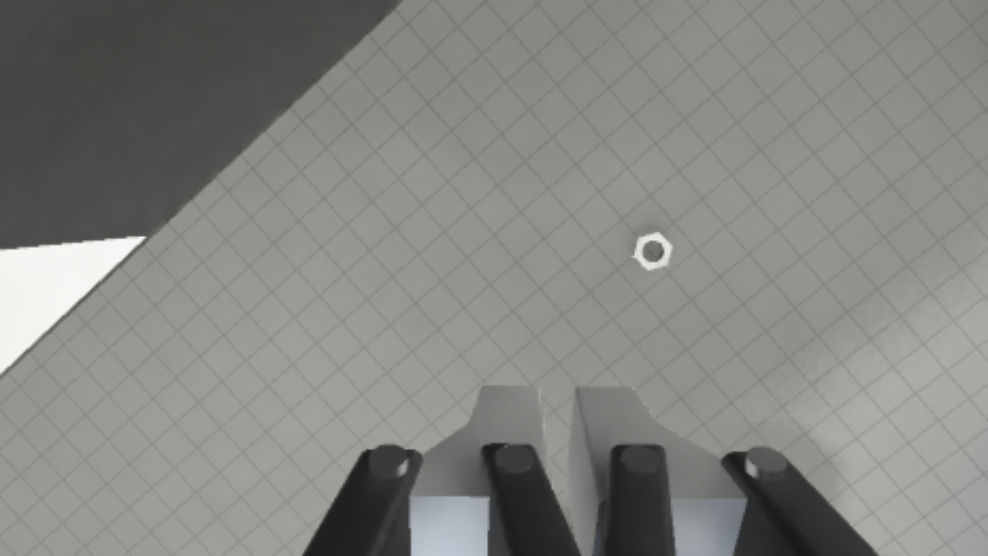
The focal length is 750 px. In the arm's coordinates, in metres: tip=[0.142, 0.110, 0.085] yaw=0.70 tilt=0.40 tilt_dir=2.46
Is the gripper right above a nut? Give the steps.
Nut: at (663, 250)
Spot straight below the gripper: (535, 320)
Offset right in the image ≈ 0.035 m
Offset up in the image ≈ 0.021 m
Image right, in the arm's axes = (cos(yaw), sin(yaw)) = (cos(0.70), sin(0.70)) = (0.765, 0.644)
Image up, in the arm's axes = (-sin(yaw), cos(yaw)) = (-0.644, 0.765)
Move = offset right · image right + offset up · image up = 0.035 · (0.765, 0.644) + 0.021 · (-0.644, 0.765) = (0.013, 0.039) m
Target = tip + move = (0.142, 0.110) + (0.013, 0.039) = (0.155, 0.149) m
Length of the move = √(0.013² + 0.039²) = 0.041 m
Lined up (within 0.02 m)? 0.041 ≥ 0.02, so no
